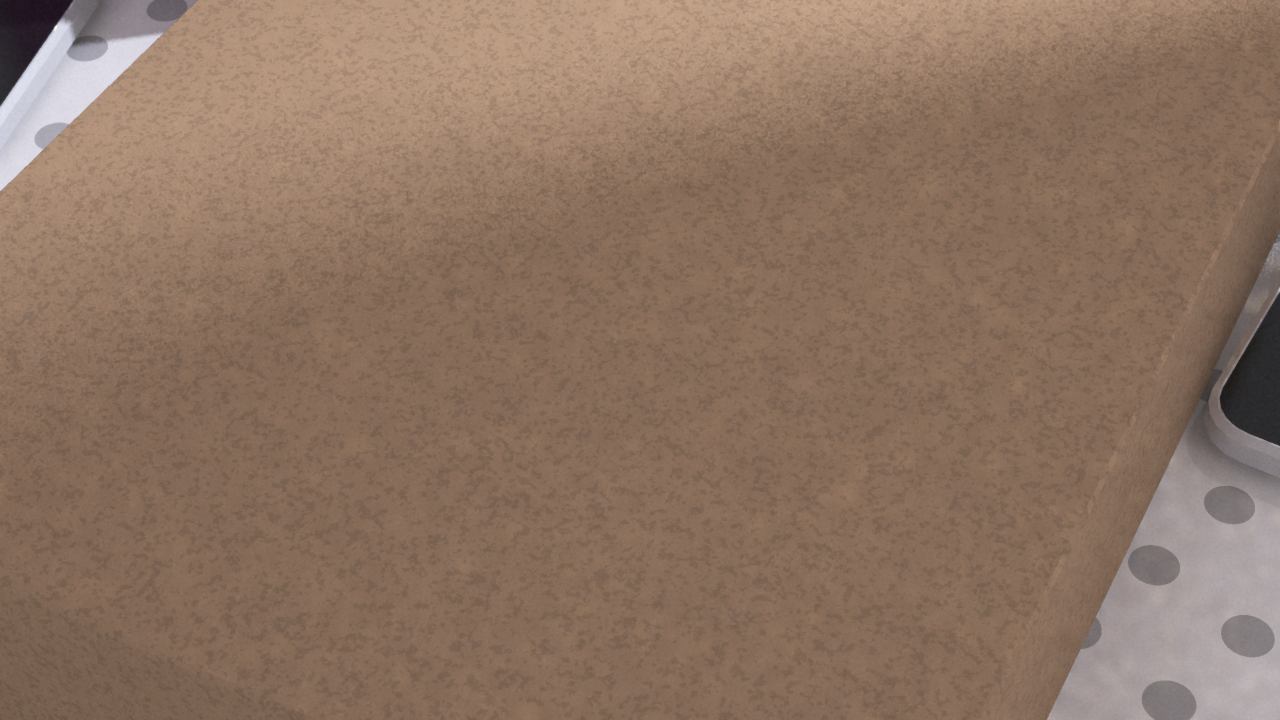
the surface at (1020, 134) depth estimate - 45.7 centimetres
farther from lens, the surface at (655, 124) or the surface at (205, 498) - the surface at (655, 124)
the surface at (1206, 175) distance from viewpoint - 44.9 centimetres
